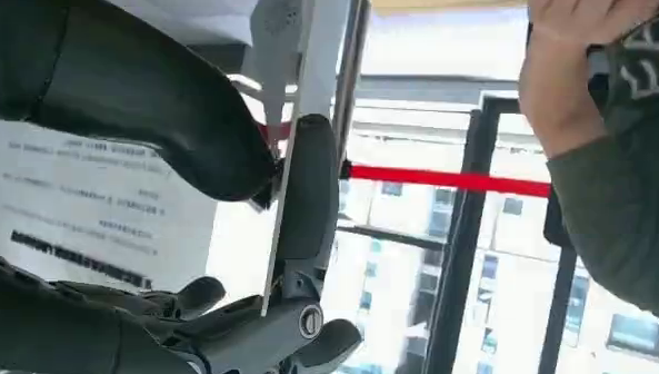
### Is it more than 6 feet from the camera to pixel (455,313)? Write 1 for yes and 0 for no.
1

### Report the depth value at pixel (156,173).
Roughly 10.6 feet from the viewpoint.

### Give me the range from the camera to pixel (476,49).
8.8 feet from the camera.

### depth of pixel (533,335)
Maybe 10.3 feet.

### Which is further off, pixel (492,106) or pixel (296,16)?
Farther: pixel (492,106)

